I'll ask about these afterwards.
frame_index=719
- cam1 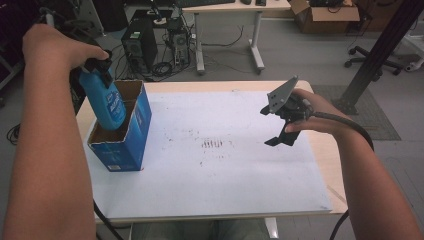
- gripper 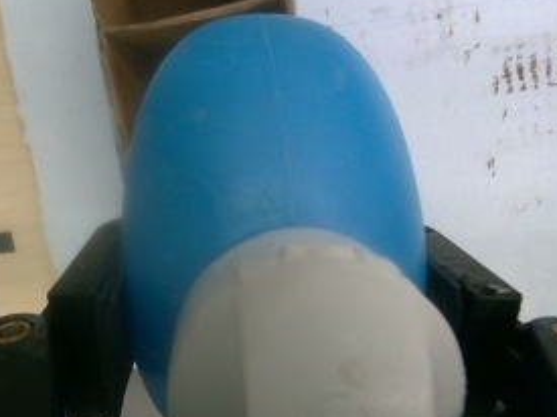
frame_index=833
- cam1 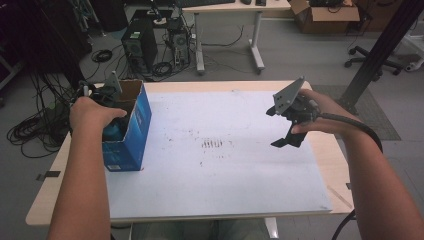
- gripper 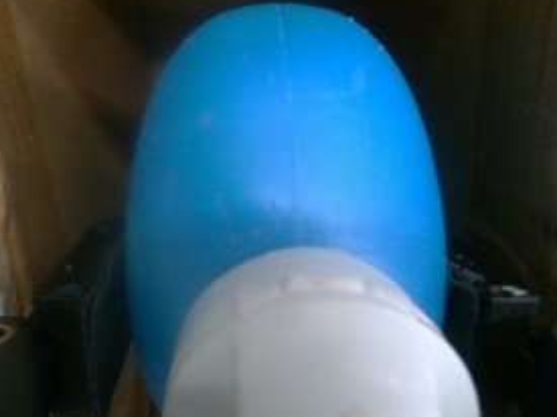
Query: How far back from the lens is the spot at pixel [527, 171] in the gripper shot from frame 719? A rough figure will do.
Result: 17 in
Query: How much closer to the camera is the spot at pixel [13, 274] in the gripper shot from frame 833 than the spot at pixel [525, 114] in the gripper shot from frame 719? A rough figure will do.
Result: 14 in
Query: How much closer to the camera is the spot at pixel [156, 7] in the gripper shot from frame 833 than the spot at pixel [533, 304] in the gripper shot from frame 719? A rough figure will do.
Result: 10 in
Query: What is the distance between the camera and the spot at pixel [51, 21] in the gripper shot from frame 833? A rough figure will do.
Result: 4 in
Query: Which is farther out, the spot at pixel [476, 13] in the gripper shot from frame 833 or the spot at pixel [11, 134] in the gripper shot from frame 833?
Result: the spot at pixel [476, 13] in the gripper shot from frame 833
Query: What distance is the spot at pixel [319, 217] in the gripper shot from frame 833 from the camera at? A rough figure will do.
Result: 3 in
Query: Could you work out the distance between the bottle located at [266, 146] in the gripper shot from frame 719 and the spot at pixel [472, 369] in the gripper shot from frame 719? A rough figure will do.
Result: 2 in
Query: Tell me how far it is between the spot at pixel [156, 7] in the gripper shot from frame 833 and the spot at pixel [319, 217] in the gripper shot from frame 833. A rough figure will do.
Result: 7 in
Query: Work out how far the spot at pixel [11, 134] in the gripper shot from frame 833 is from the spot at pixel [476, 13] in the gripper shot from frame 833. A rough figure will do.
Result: 4 in
